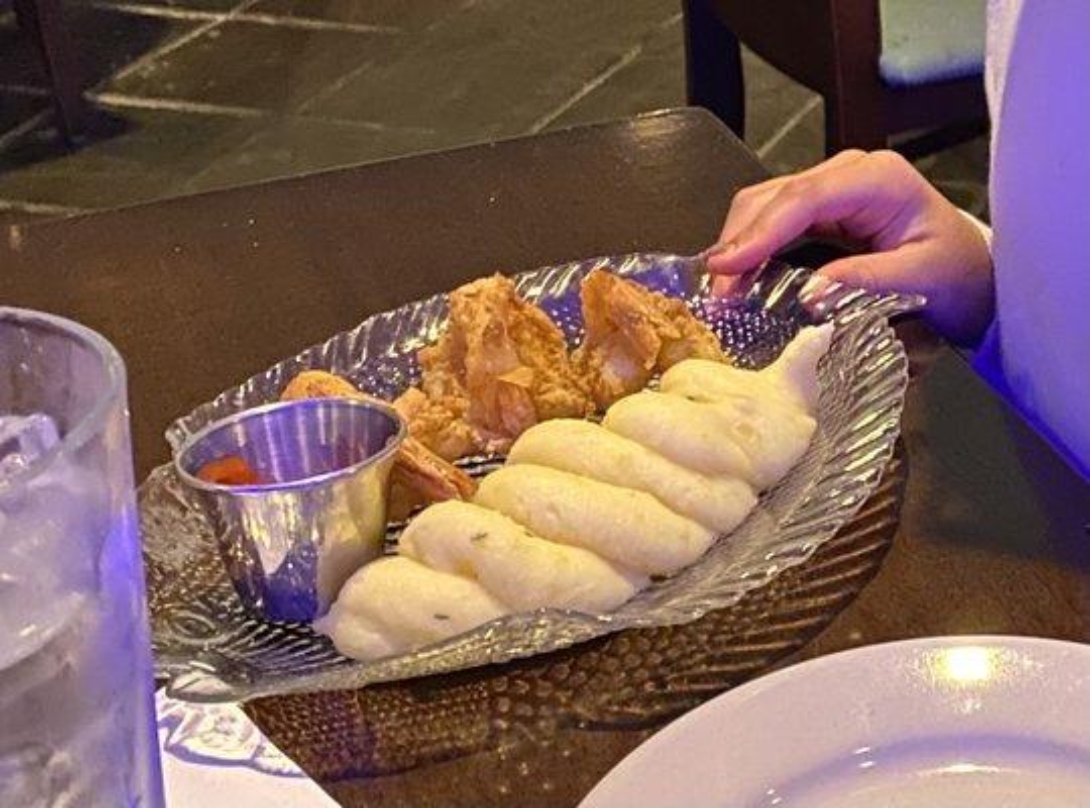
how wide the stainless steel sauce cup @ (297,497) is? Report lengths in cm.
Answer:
6
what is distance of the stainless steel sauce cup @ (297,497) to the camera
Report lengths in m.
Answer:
0.77
